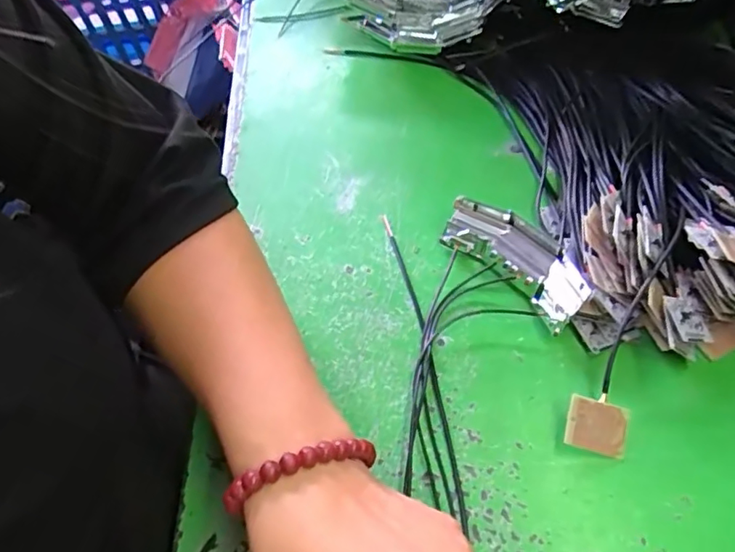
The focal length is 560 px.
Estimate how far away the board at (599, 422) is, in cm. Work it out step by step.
Edge pixels: (566, 418), (625, 434)
True size: about 3.1 cm
Size in pixels = sqrt((625 - 566)^2 + (434 - 418)^2) = 61 px
Depth = focal length * true size / size in pixels = 560 * 3.1 / 61 = 28.5 cm
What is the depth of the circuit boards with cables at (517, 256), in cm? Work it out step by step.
Edge pixels: (453, 203), (587, 299)
True size: about 10.2 cm
Size in pixels = sqrt((587 - 453)^2 + (299 - 203)^2) = 165 px
Depth = focal length * true size / size in pixels = 560 * 10.2 / 165 = 34.6 cm
